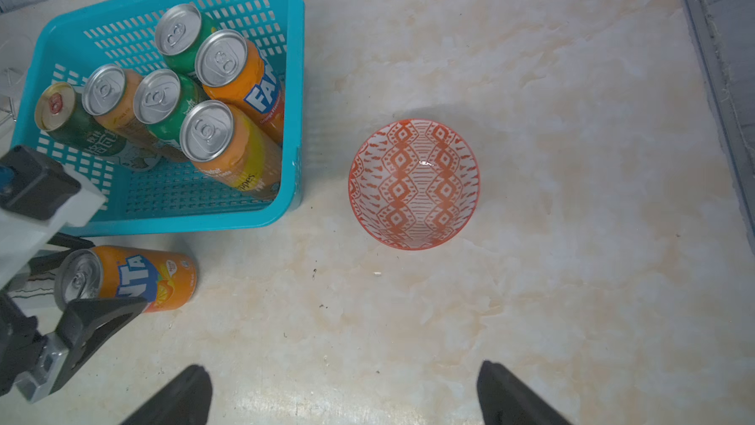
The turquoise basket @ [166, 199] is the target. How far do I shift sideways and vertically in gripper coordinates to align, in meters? Left: 0.248 meters and down: 0.077 meters
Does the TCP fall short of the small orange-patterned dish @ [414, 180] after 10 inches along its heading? No
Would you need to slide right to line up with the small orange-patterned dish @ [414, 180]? Yes
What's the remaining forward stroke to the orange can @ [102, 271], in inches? 5.2 inches
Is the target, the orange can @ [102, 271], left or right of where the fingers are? Left
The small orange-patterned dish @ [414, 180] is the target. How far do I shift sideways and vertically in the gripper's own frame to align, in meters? Right: 0.070 meters and down: 0.022 meters
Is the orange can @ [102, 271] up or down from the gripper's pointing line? Down
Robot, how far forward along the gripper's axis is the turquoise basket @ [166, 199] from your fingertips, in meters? 0.286 meters
